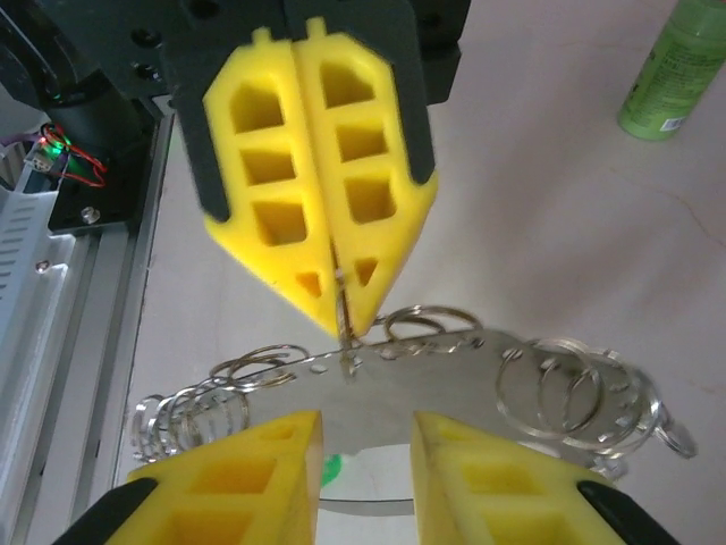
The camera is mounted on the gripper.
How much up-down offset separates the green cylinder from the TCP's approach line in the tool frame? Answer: up by 2.5 inches
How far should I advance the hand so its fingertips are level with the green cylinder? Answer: 11.4 inches
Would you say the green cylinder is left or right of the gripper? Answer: right
